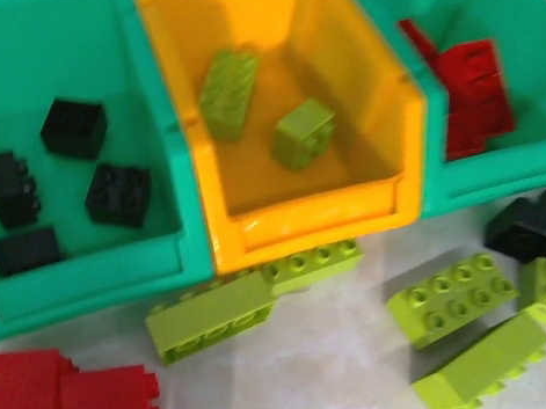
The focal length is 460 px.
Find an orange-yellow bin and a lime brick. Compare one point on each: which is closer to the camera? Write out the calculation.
Orange-yellow bin: pixel (320, 48), depth ≈ 29.1 cm
Lime brick: pixel (436, 307), depth ≈ 24.6 cm
Compare the depths: 24.6 < 29.1
Closer to the camera: lime brick
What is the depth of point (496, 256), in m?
0.284
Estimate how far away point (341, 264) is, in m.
0.259
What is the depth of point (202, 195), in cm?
21.5
